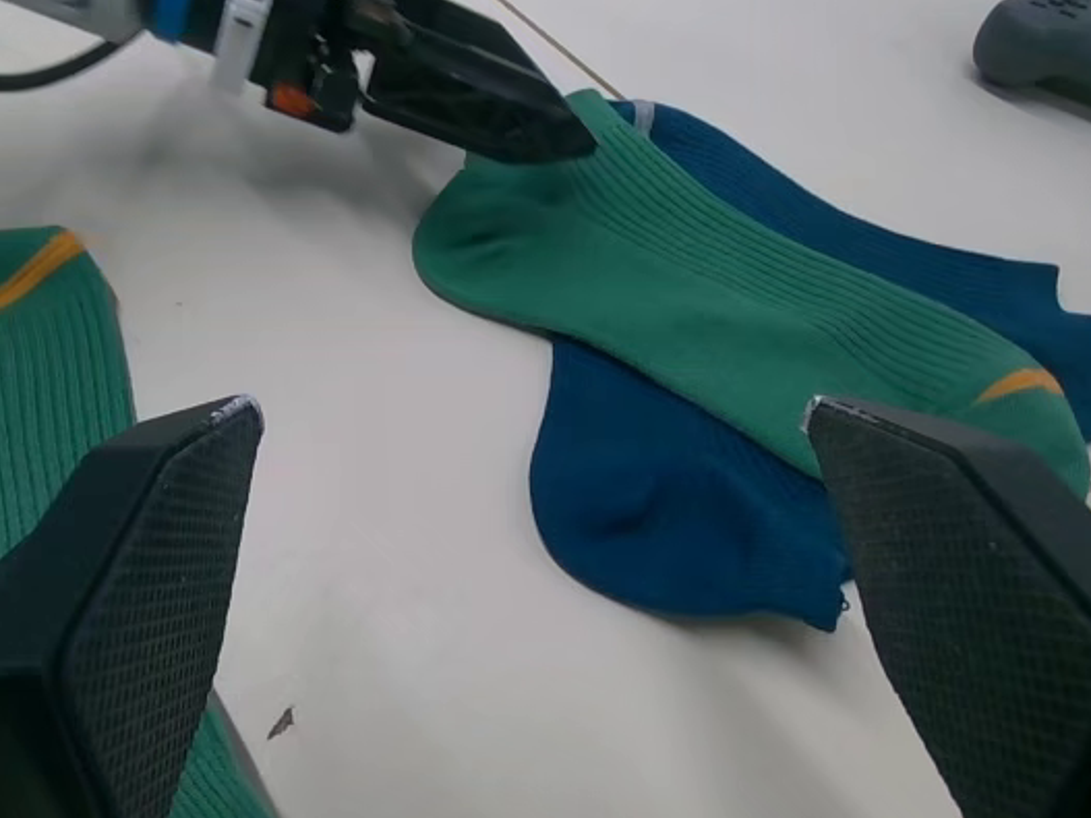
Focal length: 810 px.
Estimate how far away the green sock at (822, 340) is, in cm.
24.5
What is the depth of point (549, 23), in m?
0.397
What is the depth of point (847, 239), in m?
0.302
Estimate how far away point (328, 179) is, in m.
0.295
